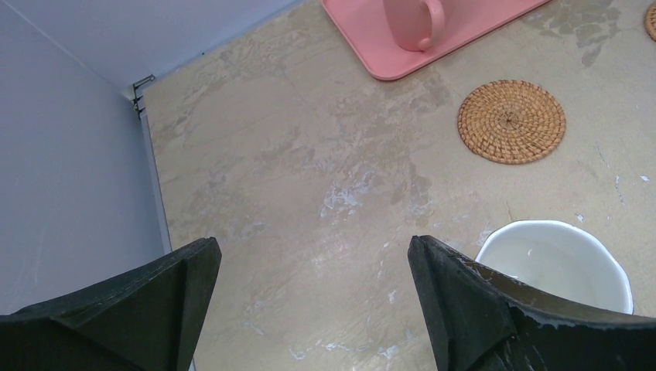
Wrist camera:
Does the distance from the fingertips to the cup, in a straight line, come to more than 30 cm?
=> No.
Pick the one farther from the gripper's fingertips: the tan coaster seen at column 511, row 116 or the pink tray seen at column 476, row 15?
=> The pink tray.
